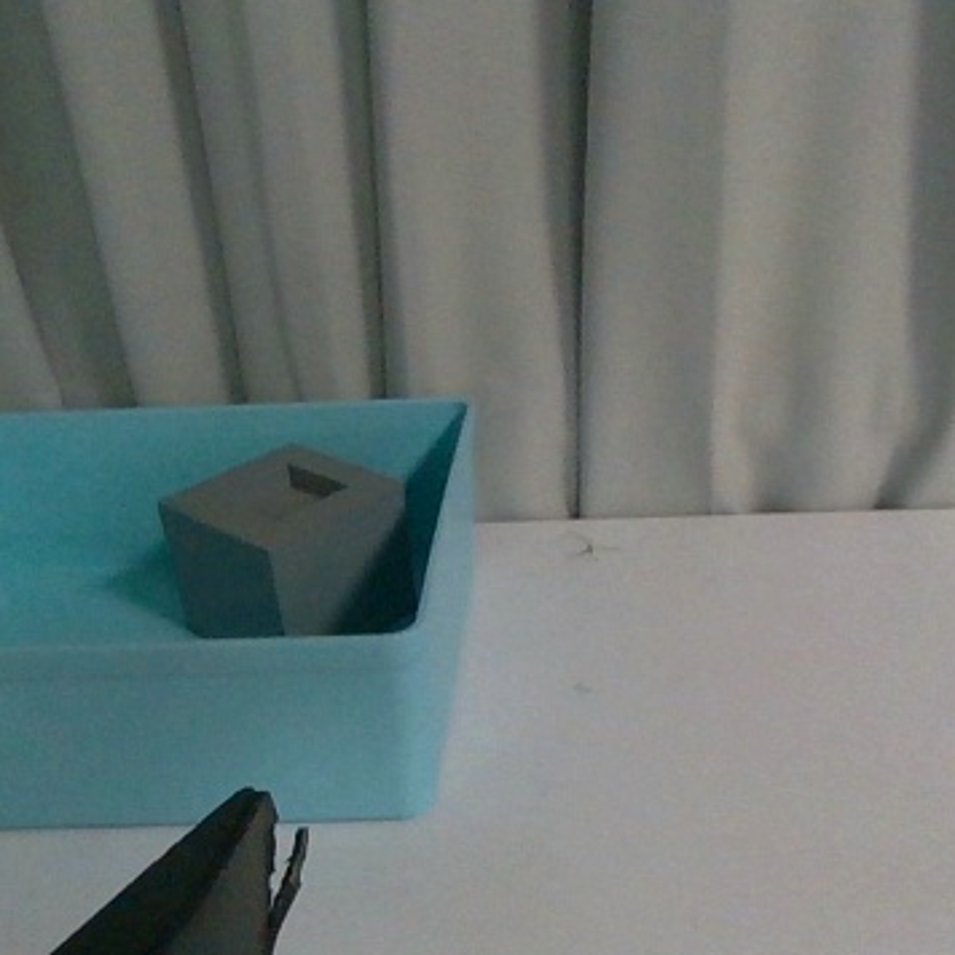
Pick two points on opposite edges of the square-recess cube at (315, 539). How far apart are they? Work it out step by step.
Real span ≈ 12.0 cm
Endpoints: (171, 547), (407, 535)
Span in the image = √((407 - 171)² + (547 - 535)²) = 236 px
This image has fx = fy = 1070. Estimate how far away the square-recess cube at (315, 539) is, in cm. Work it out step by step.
Distance from the camera = focal length · real span / span in the image = 1070 · 12.0 / 236 = 54.4 cm
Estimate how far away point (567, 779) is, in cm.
48.6
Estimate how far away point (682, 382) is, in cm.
63.7
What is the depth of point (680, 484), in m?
0.686
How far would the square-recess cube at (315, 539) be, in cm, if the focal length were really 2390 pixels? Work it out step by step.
Distance from the camera = focal length · real span / span in the image = 2390 · 12.0 / 236 = 121.5 cm
